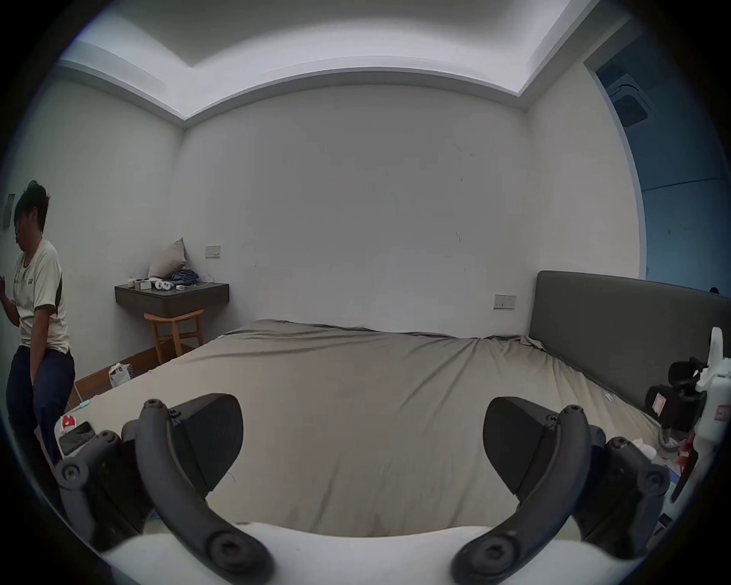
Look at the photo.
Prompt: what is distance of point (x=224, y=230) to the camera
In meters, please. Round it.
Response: 1.41 meters.

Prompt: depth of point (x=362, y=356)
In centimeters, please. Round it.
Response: 100 centimeters.

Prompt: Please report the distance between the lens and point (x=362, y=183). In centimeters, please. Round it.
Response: 128 centimeters.

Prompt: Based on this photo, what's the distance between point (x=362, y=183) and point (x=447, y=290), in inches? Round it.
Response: 35 inches.

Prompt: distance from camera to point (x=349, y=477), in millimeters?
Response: 353 millimeters.

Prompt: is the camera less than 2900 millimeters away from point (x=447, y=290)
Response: Yes.

